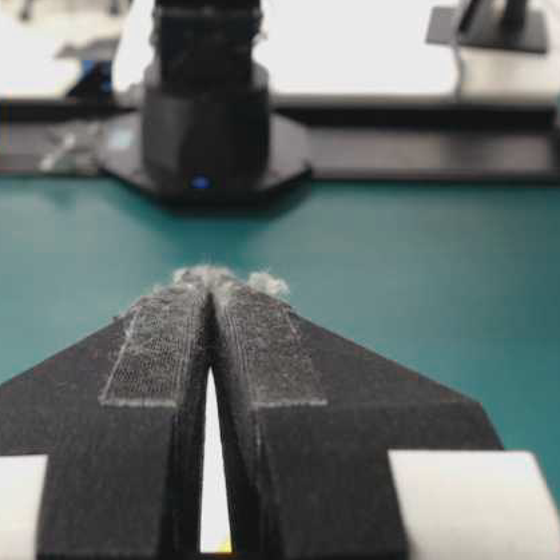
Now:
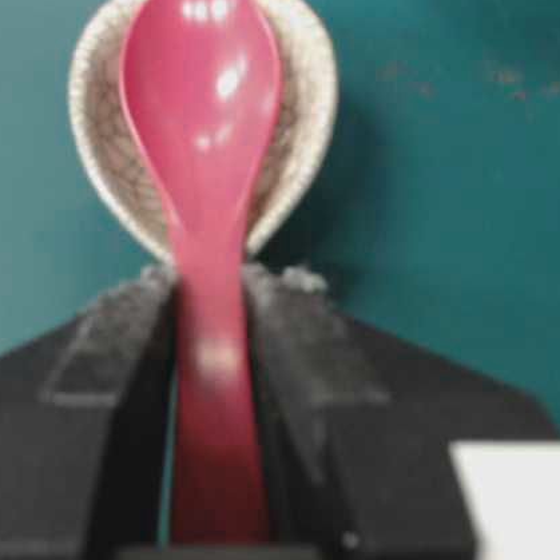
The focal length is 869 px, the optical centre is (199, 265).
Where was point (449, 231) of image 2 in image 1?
out of view
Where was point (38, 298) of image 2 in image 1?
out of view
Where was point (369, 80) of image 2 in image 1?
out of view
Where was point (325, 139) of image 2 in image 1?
out of view
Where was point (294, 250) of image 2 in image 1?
out of view
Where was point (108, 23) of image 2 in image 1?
out of view
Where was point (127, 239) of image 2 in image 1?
out of view
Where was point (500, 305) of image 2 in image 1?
out of view
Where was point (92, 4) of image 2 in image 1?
out of view
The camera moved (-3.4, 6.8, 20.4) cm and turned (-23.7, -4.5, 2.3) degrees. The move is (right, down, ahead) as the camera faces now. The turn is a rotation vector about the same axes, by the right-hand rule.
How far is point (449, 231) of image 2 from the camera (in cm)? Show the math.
Same point in image 1: out of view, so can't triangulate
Depth ≈ 20.8 cm
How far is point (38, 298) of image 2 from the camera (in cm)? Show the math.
Same point in image 1: out of view, so can't triangulate
Depth ≈ 20.3 cm
